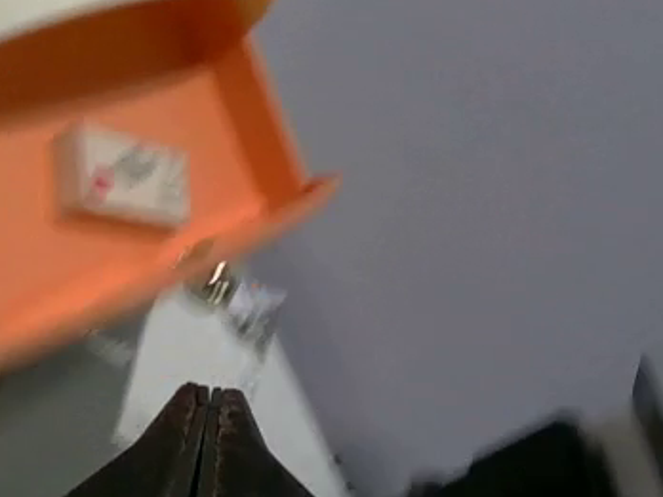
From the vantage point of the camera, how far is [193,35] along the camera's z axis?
332 mm

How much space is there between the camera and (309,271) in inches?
25.28

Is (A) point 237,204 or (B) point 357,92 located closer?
(A) point 237,204

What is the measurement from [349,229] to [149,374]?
0.210 metres

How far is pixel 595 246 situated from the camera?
1.791 feet

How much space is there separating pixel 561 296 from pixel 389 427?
197 millimetres

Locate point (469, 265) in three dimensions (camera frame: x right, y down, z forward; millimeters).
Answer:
(103, 14, 587)

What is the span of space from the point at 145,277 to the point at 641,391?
0.595ft

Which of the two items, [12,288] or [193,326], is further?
[193,326]

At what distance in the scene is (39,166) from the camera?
10.22 inches

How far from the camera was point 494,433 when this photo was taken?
63.0cm

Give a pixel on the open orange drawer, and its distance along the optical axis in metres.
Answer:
(100, 219), 0.278 metres

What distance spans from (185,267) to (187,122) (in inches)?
2.97

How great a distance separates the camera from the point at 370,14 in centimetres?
55.1

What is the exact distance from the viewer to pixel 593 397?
58.3 centimetres

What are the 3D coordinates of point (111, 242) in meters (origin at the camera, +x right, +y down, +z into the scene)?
(-0.084, -0.002, 0.280)

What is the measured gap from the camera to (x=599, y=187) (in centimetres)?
53.2

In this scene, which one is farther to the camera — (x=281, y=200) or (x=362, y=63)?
(x=362, y=63)
